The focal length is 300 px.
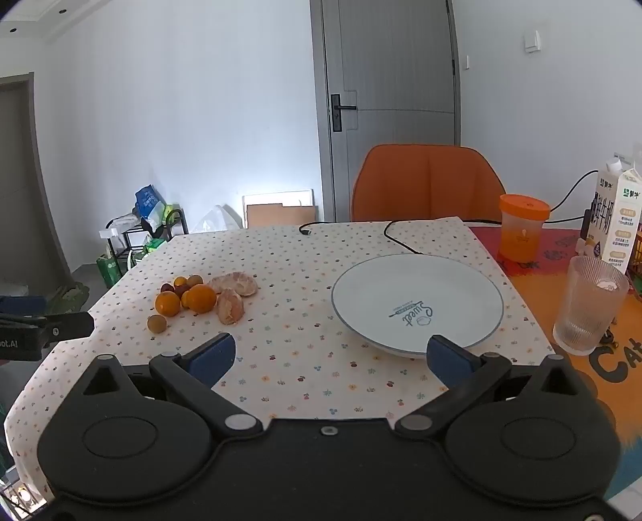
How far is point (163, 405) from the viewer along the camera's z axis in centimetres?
5.5

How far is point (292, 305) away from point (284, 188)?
61.74 inches

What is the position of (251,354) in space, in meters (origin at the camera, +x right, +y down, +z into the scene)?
(-0.088, 0.101, 0.318)

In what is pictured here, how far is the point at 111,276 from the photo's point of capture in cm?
187.5

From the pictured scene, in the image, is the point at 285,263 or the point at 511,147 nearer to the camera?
the point at 285,263

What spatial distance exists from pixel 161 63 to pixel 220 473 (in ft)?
7.510

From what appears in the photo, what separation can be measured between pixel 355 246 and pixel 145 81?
6.748 ft

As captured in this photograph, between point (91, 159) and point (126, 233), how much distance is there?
730 millimetres

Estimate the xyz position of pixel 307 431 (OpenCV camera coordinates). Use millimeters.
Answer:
(-4, 33, 53)

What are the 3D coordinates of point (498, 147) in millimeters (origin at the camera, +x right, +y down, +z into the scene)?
(812, -566, 1195)

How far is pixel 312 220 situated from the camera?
6.100 ft

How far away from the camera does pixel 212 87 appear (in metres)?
1.554

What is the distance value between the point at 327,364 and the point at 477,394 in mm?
252

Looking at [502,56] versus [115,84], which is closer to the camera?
[502,56]

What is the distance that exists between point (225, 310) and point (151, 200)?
1.808 metres

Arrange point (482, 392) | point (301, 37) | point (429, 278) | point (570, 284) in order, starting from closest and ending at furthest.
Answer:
point (482, 392) < point (570, 284) < point (429, 278) < point (301, 37)

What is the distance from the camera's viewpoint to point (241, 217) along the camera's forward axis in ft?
6.296

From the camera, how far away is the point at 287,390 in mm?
272

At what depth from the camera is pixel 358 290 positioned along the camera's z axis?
0.385 m

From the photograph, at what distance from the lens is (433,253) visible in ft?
1.683

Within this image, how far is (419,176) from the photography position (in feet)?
2.748

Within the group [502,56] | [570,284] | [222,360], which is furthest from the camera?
[502,56]

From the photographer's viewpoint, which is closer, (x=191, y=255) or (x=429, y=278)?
(x=429, y=278)
